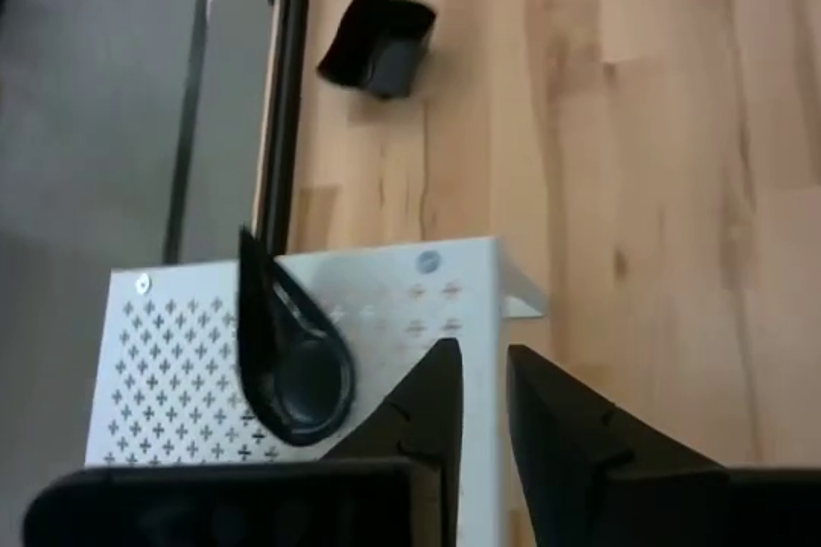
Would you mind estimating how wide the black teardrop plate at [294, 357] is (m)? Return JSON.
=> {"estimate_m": 0.042}
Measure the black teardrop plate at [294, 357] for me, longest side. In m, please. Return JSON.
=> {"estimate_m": 0.078}
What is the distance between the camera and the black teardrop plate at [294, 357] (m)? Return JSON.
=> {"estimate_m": 0.209}
